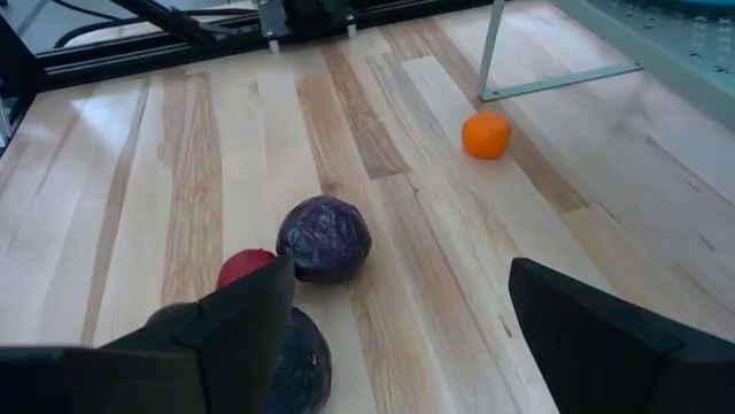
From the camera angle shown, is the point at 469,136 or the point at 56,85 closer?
the point at 469,136

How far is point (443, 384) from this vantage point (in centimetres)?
22.0

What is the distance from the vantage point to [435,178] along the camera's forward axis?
12.91 inches

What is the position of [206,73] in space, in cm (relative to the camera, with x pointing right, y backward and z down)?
(-20.6, -47.2, -17.3)

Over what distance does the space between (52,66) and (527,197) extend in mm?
593

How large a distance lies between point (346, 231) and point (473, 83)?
26.7 cm

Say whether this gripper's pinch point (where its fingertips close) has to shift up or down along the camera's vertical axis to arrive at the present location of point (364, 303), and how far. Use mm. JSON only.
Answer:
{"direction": "down", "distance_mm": 46}

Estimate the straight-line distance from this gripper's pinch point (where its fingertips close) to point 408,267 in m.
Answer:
0.167

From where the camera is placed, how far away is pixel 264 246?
0.963 ft

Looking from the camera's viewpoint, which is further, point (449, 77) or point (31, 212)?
point (449, 77)

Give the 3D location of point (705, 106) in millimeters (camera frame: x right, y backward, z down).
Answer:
(160, -175, -49)

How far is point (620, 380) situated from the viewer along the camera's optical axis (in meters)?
0.066

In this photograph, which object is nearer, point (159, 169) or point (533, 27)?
point (159, 169)

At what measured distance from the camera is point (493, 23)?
1.113ft

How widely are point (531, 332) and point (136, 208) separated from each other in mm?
343

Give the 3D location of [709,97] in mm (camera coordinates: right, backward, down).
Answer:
(159, -173, -52)

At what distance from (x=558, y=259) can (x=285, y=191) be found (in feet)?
0.742

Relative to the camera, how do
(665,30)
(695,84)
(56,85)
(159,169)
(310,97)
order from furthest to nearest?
(56,85) > (310,97) > (159,169) > (665,30) > (695,84)

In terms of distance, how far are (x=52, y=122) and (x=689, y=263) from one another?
2.053 feet

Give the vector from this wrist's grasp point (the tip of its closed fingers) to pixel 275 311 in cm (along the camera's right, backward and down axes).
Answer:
(-3.3, 1.9, 0.6)

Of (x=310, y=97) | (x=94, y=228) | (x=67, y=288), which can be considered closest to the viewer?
(x=67, y=288)

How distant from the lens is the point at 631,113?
0.366 m

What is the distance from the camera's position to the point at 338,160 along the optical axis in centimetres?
35.2

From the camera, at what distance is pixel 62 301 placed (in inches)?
10.78

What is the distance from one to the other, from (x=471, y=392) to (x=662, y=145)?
0.289 m

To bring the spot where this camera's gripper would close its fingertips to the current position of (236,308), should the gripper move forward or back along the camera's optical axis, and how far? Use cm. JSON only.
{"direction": "back", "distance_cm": 3.7}

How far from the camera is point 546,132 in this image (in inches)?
14.04
